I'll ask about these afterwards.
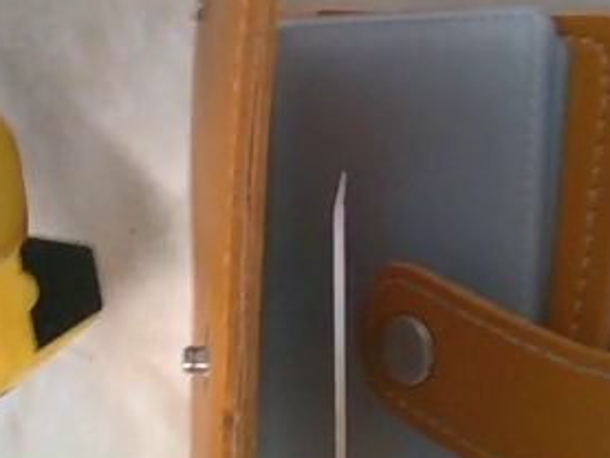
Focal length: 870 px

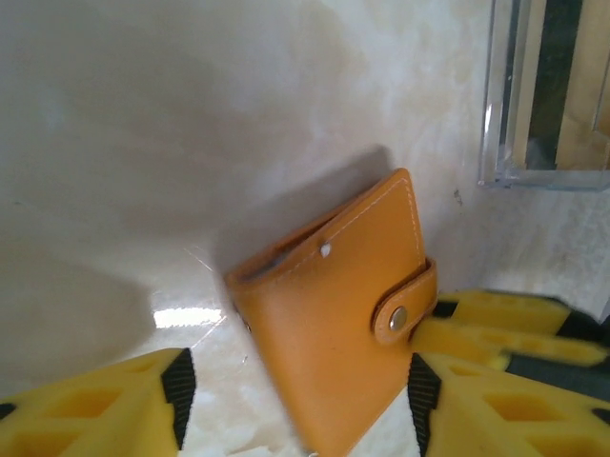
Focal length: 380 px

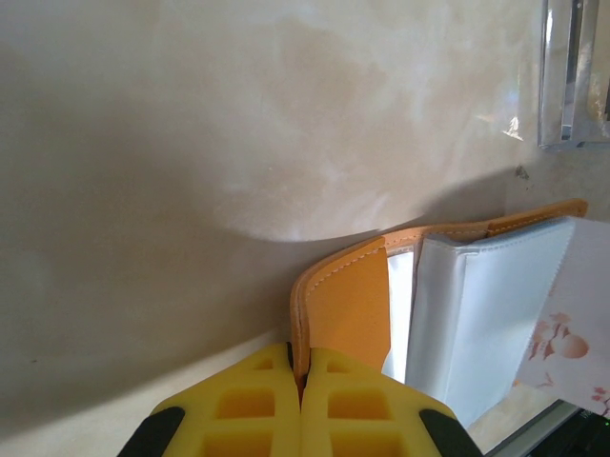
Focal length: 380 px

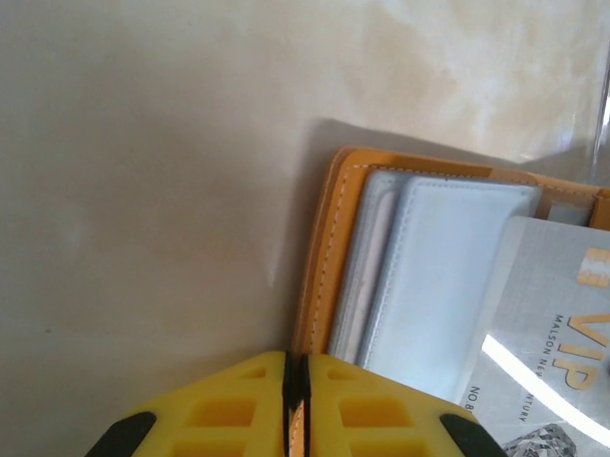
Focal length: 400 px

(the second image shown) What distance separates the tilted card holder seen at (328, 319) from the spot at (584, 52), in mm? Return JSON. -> {"value_mm": 154}
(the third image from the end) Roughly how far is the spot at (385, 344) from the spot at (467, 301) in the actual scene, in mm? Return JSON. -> {"value_mm": 57}
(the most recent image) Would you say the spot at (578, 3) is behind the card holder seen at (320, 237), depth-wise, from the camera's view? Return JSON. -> {"value": true}
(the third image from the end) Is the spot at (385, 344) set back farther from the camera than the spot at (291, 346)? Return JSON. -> {"value": true}
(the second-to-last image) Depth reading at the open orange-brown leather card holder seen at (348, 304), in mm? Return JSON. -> {"value_mm": 109}
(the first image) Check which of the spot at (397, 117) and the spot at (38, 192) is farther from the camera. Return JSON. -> {"value": "spot at (38, 192)"}
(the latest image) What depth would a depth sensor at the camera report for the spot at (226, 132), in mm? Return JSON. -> {"value_mm": 73}
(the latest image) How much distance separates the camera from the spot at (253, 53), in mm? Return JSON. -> {"value_mm": 71}
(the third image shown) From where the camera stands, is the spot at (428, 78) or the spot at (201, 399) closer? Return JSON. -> {"value": "spot at (201, 399)"}
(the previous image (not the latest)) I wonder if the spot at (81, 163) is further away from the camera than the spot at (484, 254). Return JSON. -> {"value": false}
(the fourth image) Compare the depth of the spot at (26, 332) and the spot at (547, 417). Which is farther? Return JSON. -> {"value": "spot at (547, 417)"}
